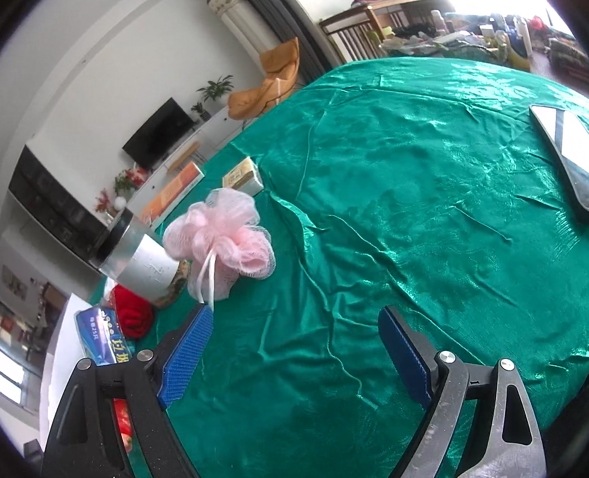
Is the camera closer to pixel (x=185, y=188) than to pixel (x=273, y=251)? Return JSON.
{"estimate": false}
please estimate depth for pixel (x=111, y=145)
In cm, please. Return JSON.
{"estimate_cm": 212.5}
Find the distance between pixel (x=185, y=188) and pixel (x=336, y=71). In cm, please. Return JSON.
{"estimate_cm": 50.2}
Give the depth of pixel (x=336, y=71) relative to the camera. In cm, please. Return JSON.
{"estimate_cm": 52.3}
